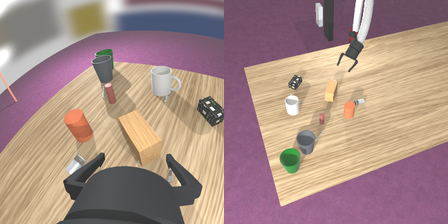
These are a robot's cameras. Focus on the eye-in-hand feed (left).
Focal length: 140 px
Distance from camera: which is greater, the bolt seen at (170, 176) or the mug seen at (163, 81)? mug
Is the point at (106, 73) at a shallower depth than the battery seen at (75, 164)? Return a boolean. False
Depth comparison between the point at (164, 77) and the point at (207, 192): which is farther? point at (164, 77)
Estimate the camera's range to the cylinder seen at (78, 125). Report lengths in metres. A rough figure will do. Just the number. 0.32
